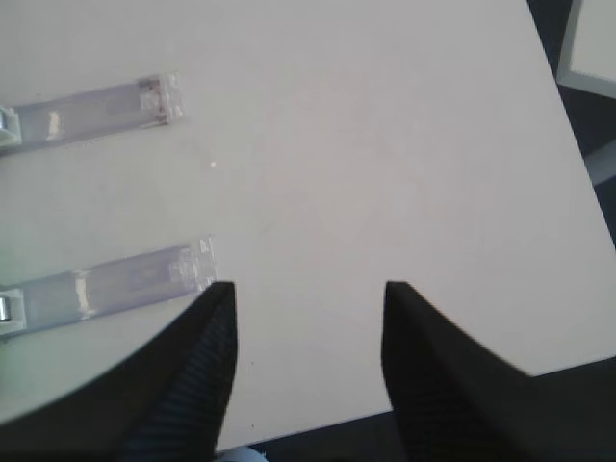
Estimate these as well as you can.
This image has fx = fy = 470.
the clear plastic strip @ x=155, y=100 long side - 0.115 metres
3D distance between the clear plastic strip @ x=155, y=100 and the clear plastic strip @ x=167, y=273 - 0.127 metres
